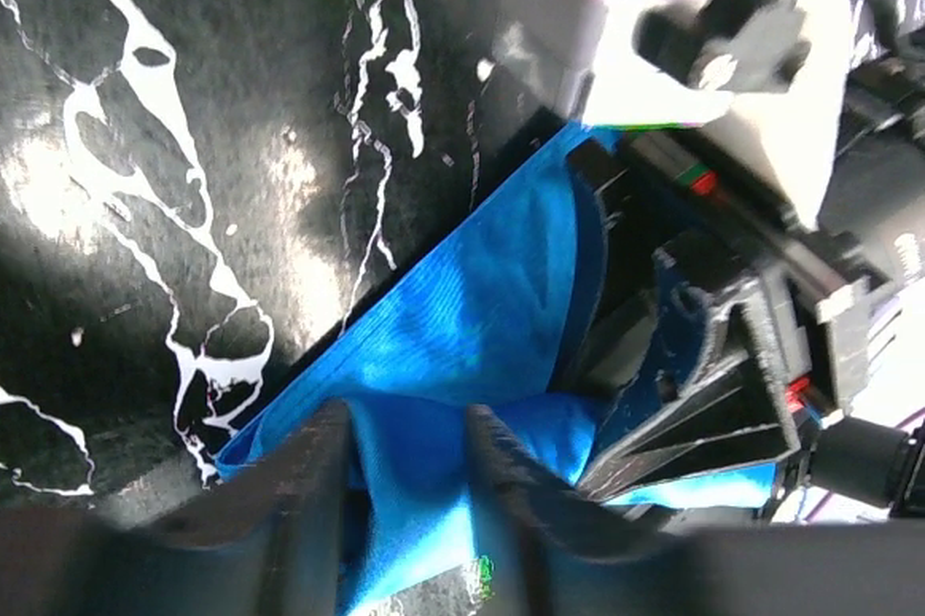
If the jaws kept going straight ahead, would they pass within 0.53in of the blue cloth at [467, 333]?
no
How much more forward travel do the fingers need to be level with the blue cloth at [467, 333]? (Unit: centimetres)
4.3cm.
